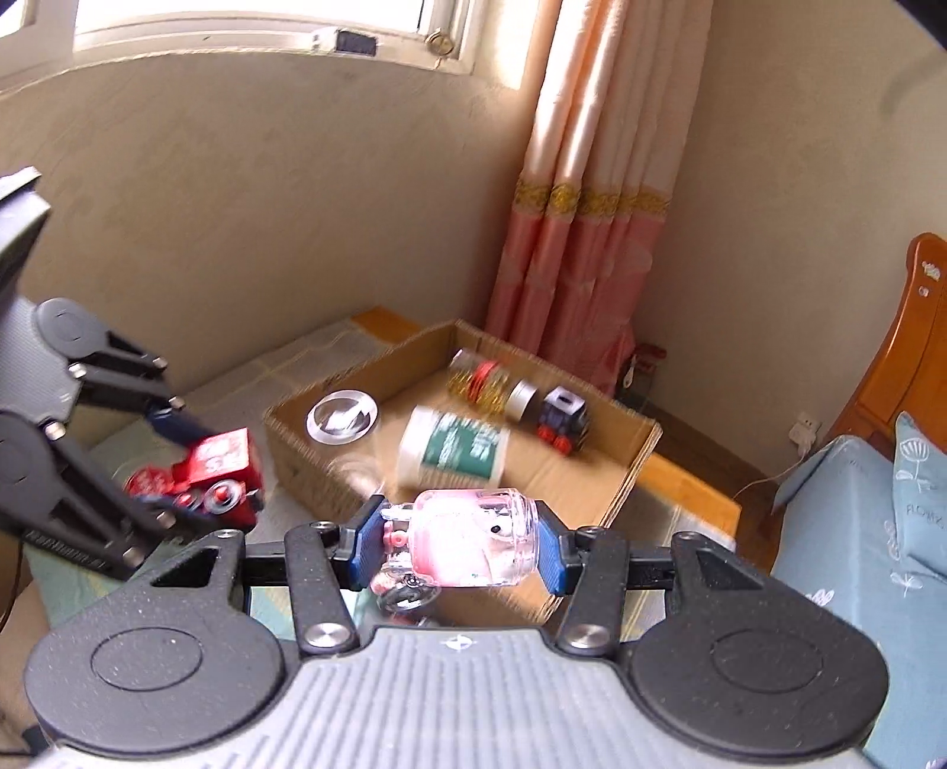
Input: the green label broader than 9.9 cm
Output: No
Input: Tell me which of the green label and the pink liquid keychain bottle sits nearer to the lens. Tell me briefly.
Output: That would be the pink liquid keychain bottle.
